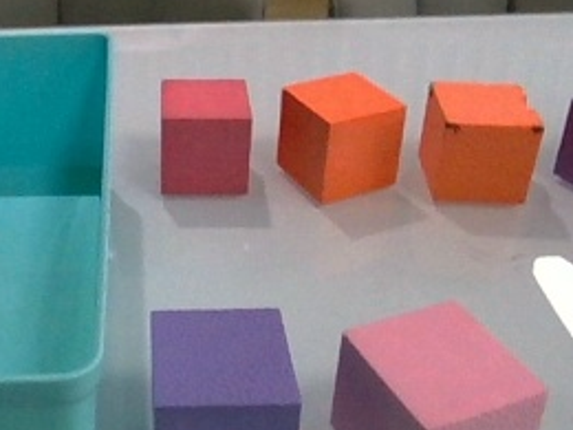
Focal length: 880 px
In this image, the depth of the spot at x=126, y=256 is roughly 538 mm.
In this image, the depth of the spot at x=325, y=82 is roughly 608 mm.
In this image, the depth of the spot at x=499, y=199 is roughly 607 mm.
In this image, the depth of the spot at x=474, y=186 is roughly 600 mm.
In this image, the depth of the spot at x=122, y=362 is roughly 460 mm.
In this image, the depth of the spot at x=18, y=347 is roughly 458 mm.
